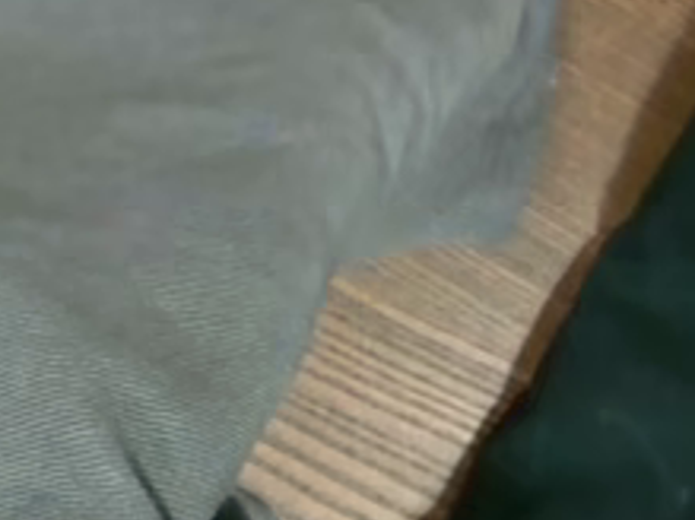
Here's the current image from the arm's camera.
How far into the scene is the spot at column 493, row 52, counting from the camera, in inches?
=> about 12.1 inches
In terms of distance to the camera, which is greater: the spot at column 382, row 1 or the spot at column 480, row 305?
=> the spot at column 480, row 305
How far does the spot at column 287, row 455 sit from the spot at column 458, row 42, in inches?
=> about 5.3 inches
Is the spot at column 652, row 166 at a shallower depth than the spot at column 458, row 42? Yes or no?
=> no
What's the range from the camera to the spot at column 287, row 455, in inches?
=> about 12.8 inches
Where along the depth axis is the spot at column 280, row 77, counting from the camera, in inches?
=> about 11.0 inches
